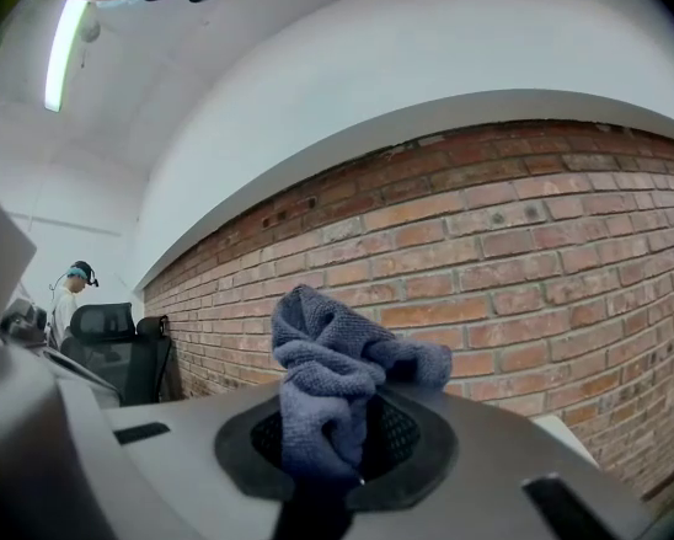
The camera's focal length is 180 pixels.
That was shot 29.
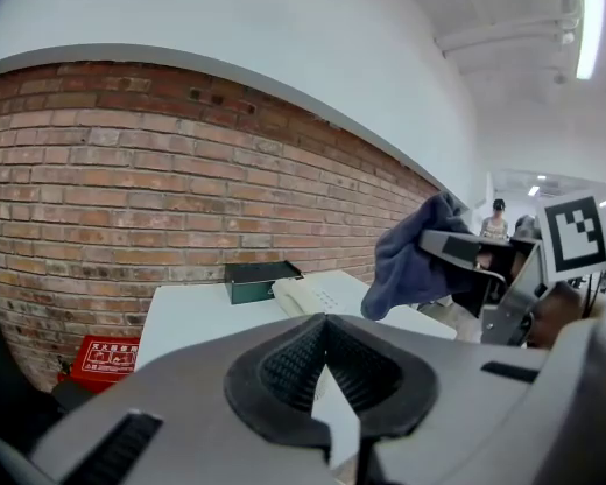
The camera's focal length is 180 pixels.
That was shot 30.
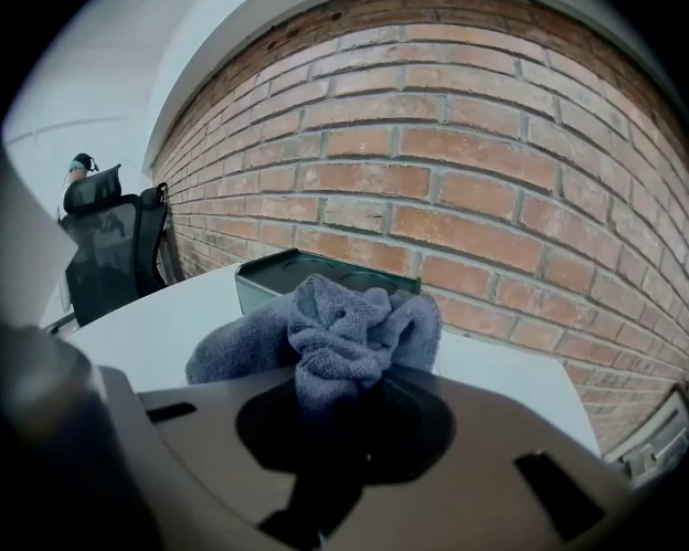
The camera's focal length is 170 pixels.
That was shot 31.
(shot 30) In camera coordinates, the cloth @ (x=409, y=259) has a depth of 19.3 centimetres.
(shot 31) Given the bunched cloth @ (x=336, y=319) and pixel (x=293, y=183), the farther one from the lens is pixel (x=293, y=183).
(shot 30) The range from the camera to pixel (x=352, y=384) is 8.2 centimetres.
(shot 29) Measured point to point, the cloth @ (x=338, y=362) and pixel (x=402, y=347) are 3.4 centimetres apart.
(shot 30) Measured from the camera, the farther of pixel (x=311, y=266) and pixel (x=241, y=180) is pixel (x=311, y=266).
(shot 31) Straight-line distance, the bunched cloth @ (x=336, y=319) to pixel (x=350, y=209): 22.2 centimetres.
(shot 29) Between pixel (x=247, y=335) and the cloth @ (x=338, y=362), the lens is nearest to the cloth @ (x=338, y=362).
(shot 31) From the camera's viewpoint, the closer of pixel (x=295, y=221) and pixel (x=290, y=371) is pixel (x=290, y=371).
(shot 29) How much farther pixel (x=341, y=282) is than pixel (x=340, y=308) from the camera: 37.6 centimetres.
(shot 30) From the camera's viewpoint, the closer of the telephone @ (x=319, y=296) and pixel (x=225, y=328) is pixel (x=225, y=328).
